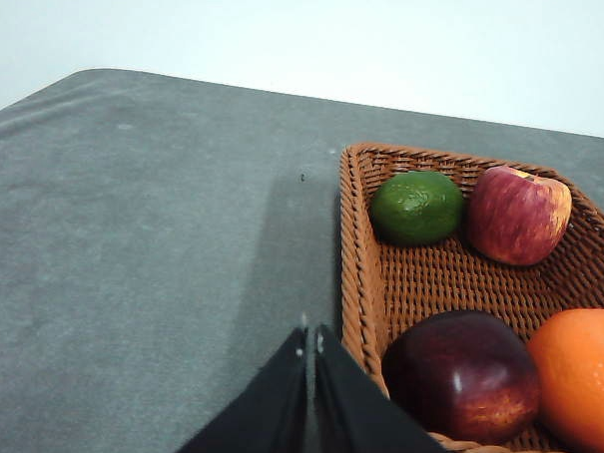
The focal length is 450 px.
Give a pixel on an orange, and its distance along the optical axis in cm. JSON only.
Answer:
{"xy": [581, 377], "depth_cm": 19.9}

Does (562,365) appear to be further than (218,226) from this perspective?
No

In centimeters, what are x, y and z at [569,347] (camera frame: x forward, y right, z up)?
(21.0, 12.5, -5.7)

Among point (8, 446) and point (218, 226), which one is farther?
point (218, 226)

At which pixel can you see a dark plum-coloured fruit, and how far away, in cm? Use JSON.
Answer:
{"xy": [464, 375], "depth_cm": 18.7}

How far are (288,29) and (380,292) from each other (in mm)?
507

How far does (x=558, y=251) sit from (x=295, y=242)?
0.675 ft

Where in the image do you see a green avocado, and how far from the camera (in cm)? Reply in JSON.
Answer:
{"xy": [417, 206], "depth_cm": 33.2}

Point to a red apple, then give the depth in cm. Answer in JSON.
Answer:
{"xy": [519, 215], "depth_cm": 31.9}

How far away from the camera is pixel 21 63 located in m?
0.73

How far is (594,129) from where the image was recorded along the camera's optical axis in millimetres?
721

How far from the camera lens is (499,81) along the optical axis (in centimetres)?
69.2

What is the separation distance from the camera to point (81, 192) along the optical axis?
15.75 inches

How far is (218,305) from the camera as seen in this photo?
0.983ft

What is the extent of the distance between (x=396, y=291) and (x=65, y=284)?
0.721ft

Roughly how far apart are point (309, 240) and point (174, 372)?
6.35 inches

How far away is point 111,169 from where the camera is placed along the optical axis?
443 millimetres

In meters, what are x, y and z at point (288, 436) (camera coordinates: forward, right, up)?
(0.081, -0.002, -0.037)

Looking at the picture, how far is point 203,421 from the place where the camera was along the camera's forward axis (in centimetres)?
22.8

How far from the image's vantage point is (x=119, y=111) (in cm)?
57.4

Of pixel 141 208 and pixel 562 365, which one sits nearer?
pixel 562 365
